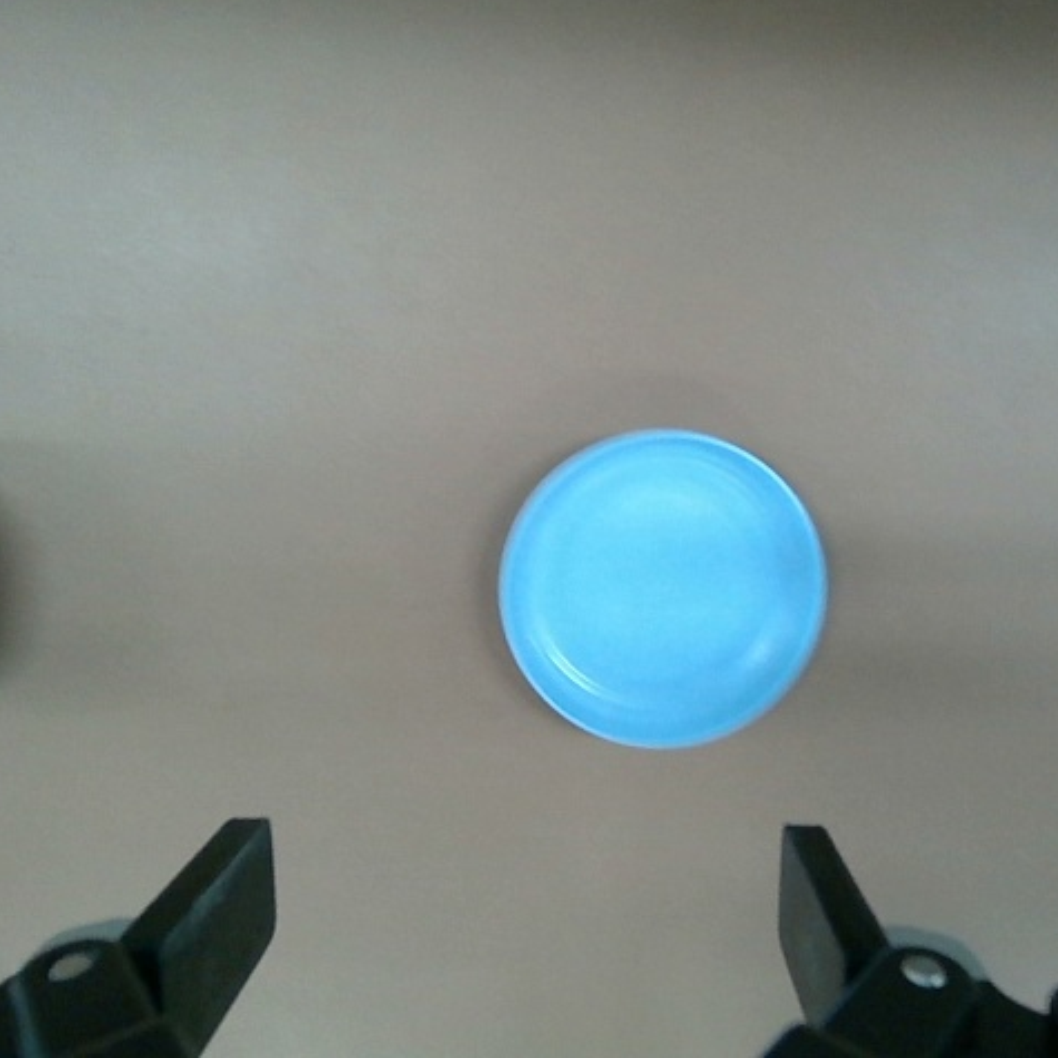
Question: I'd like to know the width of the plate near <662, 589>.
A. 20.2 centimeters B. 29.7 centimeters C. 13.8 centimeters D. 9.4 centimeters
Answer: A.

